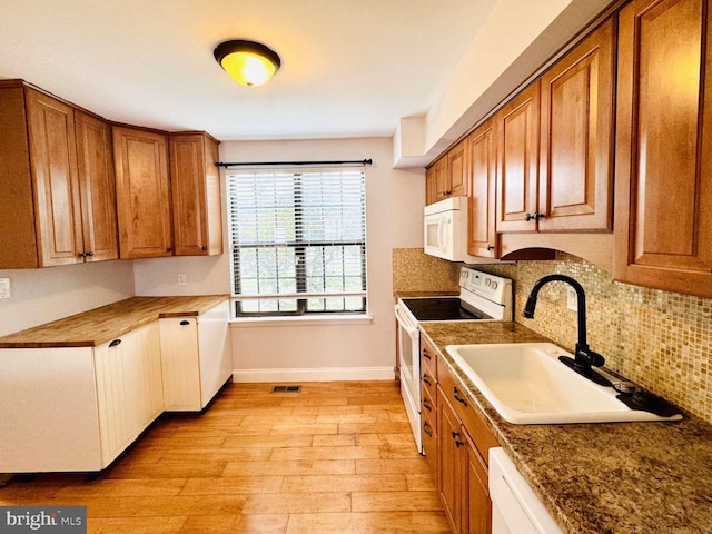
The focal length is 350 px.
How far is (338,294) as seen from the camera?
3553 millimetres

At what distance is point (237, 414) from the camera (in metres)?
2.93

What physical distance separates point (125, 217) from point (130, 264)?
741mm

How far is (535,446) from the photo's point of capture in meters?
0.97

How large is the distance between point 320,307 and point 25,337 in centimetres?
224

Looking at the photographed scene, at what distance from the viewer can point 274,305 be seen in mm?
3639

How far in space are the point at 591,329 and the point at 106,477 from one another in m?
2.88

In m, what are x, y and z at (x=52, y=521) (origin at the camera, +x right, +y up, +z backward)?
(-1.63, -1.36, -1.87)

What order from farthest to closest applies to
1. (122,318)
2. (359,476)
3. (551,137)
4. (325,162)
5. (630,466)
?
(325,162) > (122,318) > (359,476) > (551,137) > (630,466)

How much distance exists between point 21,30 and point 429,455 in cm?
295

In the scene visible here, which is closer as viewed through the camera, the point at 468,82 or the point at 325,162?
the point at 468,82

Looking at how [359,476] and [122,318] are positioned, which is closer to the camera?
[359,476]

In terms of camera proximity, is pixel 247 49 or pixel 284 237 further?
pixel 284 237

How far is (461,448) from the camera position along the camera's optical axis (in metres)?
1.44

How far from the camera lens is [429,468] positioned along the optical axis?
211 centimetres

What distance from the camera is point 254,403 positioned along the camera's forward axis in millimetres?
3123

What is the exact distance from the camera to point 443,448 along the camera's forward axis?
5.72 ft

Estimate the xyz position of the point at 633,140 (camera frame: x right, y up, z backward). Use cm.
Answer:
(72, 33, -91)

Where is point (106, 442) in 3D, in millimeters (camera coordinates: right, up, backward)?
(-1535, -1077, -2141)

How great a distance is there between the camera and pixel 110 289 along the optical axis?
3.13 meters

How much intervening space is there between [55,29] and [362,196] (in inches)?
94.3

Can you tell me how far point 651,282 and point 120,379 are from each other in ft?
9.17

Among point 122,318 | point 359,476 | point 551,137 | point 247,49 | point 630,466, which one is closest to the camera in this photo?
point 630,466
